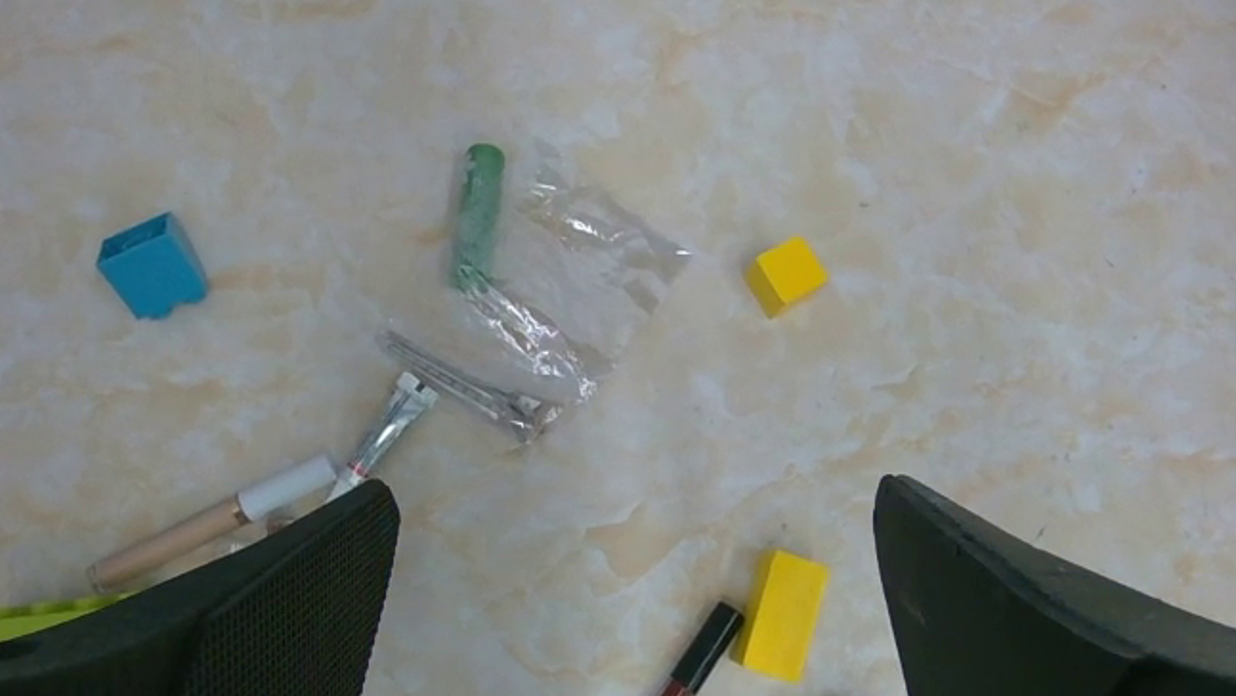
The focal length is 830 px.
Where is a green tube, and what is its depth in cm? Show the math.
Position in the image: (482, 161)
Edge pixels: (468, 288), (486, 144)
Span in the image = √((486 - 468)² + (288 - 144)²) = 145 px
Real span ≈ 6.9 cm
Depth = focal length · real span / span in the image = 830 · 6.9 / 145 = 39.5 cm
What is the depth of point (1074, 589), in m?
0.093
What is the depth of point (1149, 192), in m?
0.426
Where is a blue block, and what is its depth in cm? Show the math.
Position in the image: (151, 266)
Edge pixels: (114, 289), (191, 250)
Span in the image = √((191 - 114)² + (289 - 250)²) = 86 px
Real span ≈ 3.5 cm
Depth = focal length · real span / span in the image = 830 · 3.5 / 86 = 33.8 cm
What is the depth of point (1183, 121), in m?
0.437
